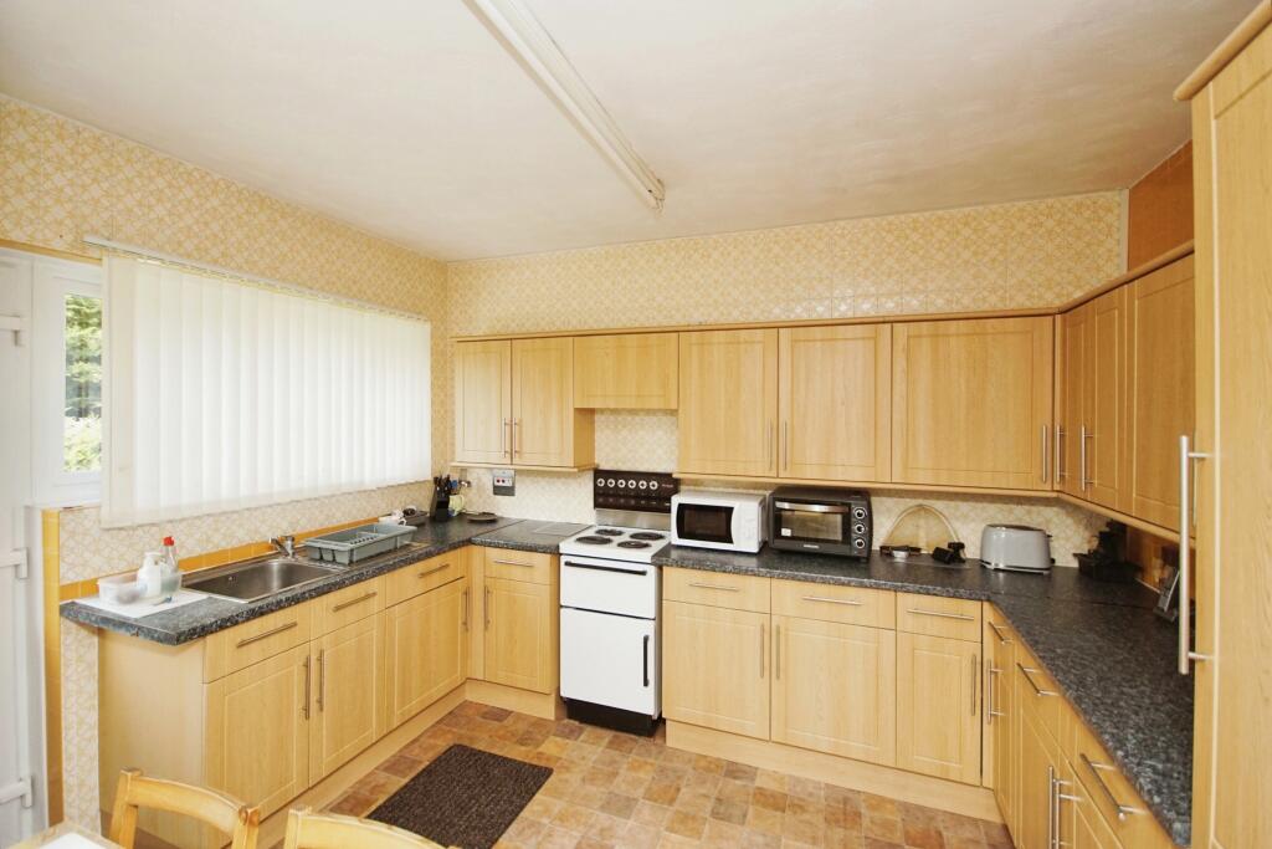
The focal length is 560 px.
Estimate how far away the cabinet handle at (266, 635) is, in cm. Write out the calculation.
Opposite edges: (235, 646), (297, 623)
True size ~ 22.8 cm
Apparent size = sqrt((297 - 235)**2 + (646 - 623)**2) = 66 px
Distance from the camera = focal length * true size / apparent size = 560 * 22.8 / 66 = 193.5 cm
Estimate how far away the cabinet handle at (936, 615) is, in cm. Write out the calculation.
Opposite edges: (906, 610), (975, 619)
True size ~ 27.6 cm
Apparent size = sqrt((975 - 906)**2 + (619 - 610)**2) = 70 px
Distance from the camera = focal length * true size / apparent size = 560 * 27.6 / 70 = 220.8 cm
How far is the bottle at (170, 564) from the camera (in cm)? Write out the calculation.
Opposite edges: (171, 535), (171, 601)
True size ~ 23.9 cm
Apparent size = 601 - 535 = 66 px
Distance from the camera = focal length * true size / apparent size = 560 * 23.9 / 66 = 202.8 cm
